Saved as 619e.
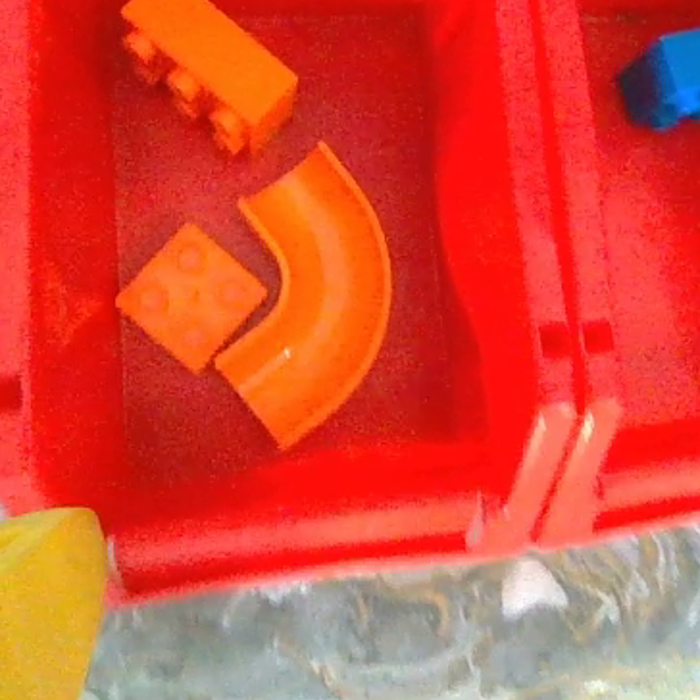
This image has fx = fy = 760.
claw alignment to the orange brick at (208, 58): left 5.7cm, up 3.5cm
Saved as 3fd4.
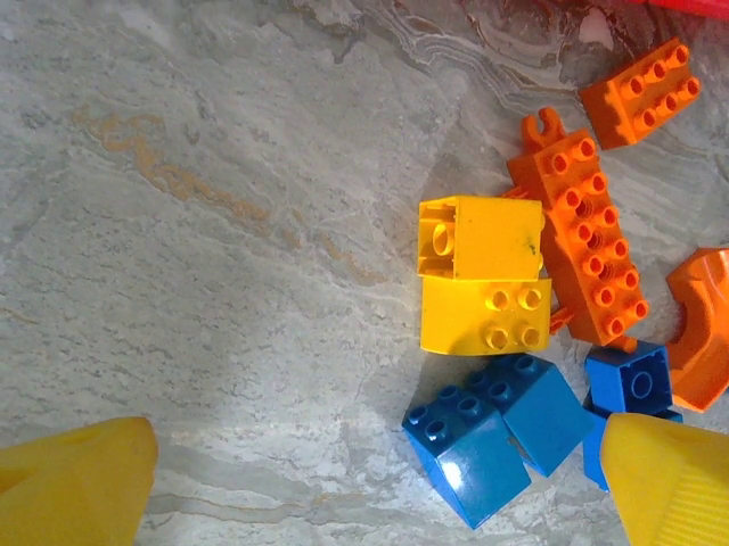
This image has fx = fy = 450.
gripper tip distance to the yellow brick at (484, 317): 10.2cm
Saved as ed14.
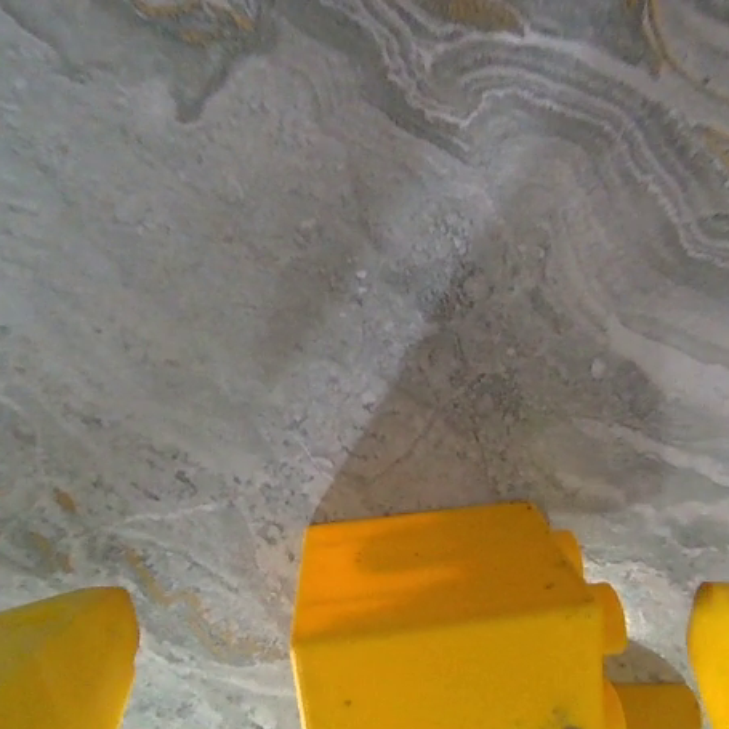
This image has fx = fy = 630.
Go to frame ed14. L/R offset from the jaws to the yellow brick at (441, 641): right 0.4cm
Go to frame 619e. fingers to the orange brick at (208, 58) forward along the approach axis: 13.8cm
